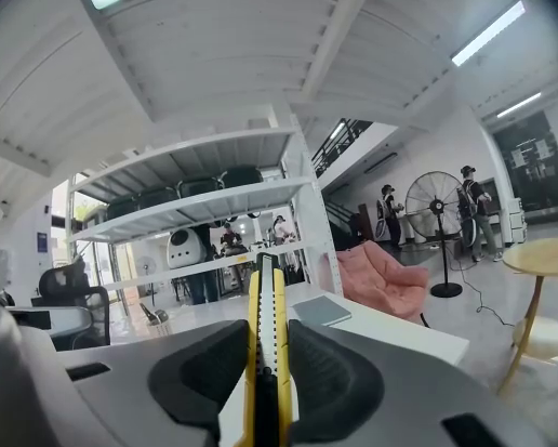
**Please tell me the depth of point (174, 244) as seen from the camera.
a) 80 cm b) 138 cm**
b

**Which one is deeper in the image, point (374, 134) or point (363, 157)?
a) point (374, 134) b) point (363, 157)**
b

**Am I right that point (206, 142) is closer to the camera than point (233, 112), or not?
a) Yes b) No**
a

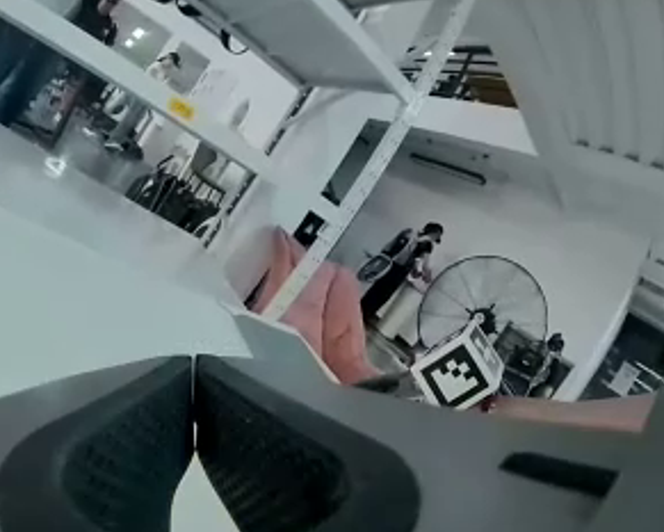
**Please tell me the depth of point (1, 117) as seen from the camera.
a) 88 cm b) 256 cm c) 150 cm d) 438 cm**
a

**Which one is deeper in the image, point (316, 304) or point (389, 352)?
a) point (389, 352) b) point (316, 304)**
a

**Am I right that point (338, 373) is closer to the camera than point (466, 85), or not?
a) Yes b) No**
a

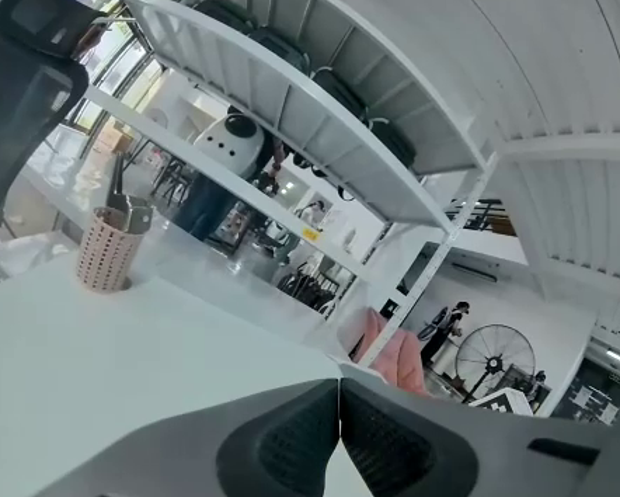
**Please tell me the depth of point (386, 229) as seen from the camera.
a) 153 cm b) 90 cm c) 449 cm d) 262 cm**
a

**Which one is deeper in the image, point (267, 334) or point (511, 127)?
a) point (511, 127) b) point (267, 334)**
a

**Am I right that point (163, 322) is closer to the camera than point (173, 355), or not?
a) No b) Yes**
a

